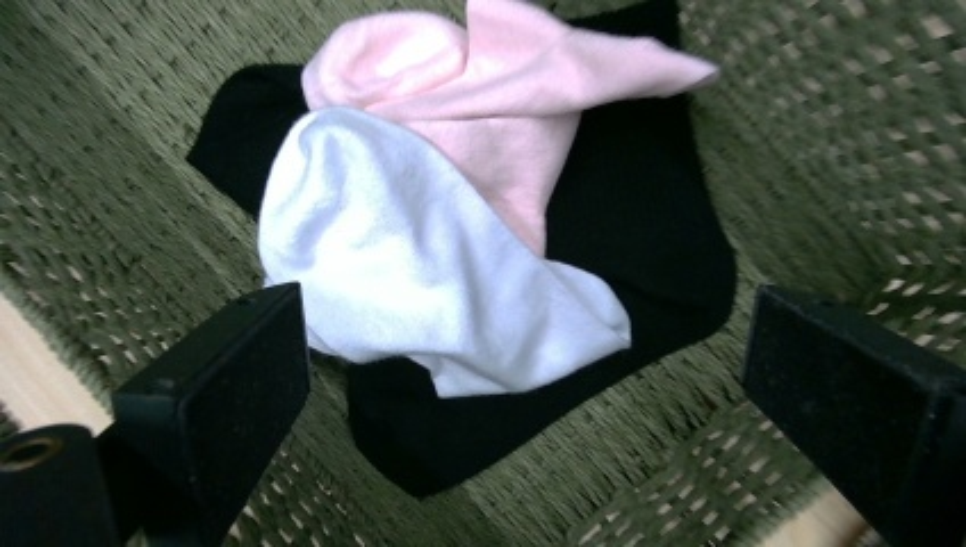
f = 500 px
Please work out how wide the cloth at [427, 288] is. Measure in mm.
about 72 millimeters
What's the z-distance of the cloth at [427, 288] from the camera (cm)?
about 17.2 centimeters
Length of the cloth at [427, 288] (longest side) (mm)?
about 132 millimeters
